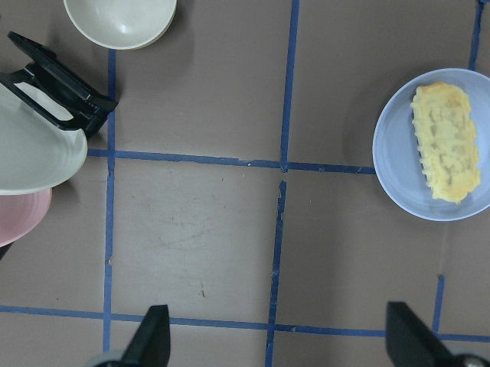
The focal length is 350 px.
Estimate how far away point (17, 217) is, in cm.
43.0
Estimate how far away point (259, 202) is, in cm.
49.9
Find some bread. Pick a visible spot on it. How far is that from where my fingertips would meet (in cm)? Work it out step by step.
Where the fingertips would meet: at (274, 312), depth ≈ 16.0 cm
Bread: at (445, 126), depth ≈ 43.8 cm
Ahead = object depth − fingertip depth = 43.8 − 16.0 = 27.8 cm
Right of the fingertips ≈ 23.2 cm
Down from the fingertips ≈ -13.0 cm
Straight-line distance = √(ahead² + right² + down²) = √(27.8² + 23.2² + (-13.0)²) = 38.5 cm
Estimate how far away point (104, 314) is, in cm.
52.1
